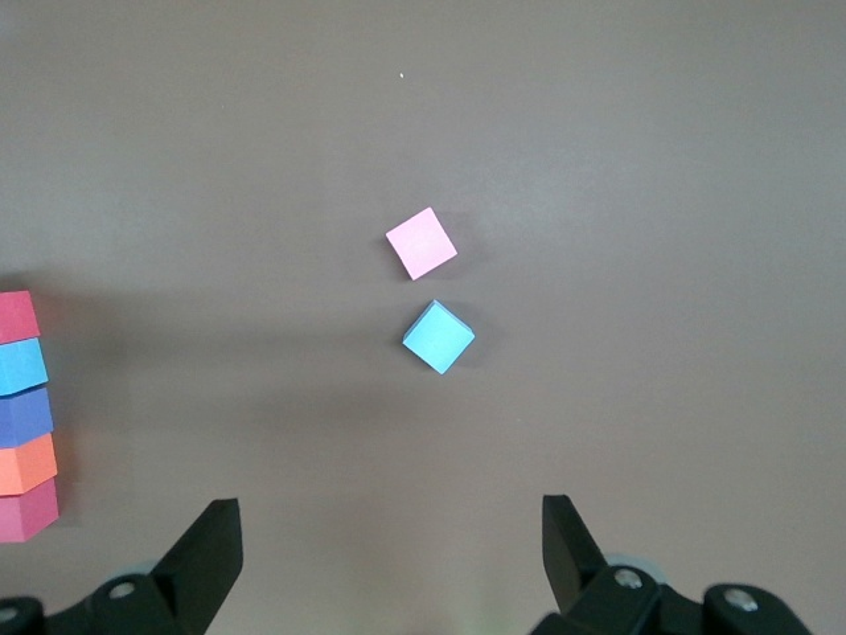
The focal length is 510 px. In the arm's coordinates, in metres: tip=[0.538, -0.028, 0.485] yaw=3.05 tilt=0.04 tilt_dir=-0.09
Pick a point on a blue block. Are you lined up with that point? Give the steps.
Blue block: pixel (439, 336)
Going straight down, the gripper lands at: (428, 328)
Error right in the image ~ 0.014 m
Error up in the image ~ -0.010 m
Image right, in the arm's axes = (cos(yaw), sin(yaw)) = (cos(3.05), sin(3.05)) = (-0.996, 0.091)
Image up, in the arm's axes = (-sin(yaw), cos(yaw)) = (-0.091, -0.996)
Move = error right * image right + error up * image up = 0.014 * (-0.996, 0.091) + (-0.010) * (-0.091, -0.996) = (-0.013, 0.011) m
Target = tip + move = (0.538, -0.028) + (-0.013, 0.011) = (0.525, -0.017) m
Length of the move = sqrt((-0.013)**2 + 0.011**2) = 0.017 m
Lined up (within 0.02 m)? 0.017 < 0.02, so yes
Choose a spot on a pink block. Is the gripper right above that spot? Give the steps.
Pink block: pixel (421, 244)
Going straight down, the gripper lands at: (428, 328)
Error right in the image ~ -0.006 m
Error up in the image ~ 0.096 m
Image right, in the arm's axes = (cos(yaw), sin(yaw)) = (cos(3.05), sin(3.05)) = (-0.996, 0.091)
Image up, in the arm's axes = (-sin(yaw), cos(yaw)) = (-0.091, -0.996)
Move = error right * image right + error up * image up = -0.006 * (-0.996, 0.091) + 0.096 * (-0.091, -0.996) = (-0.003, -0.096) m
Target = tip + move = (0.538, -0.028) + (-0.003, -0.096) = (0.535, -0.124) m
Length of the move = sqrt((-0.003)**2 + (-0.096)**2) = 0.096 m
Lined up (within 0.02 m)? 0.096 >= 0.02, so no
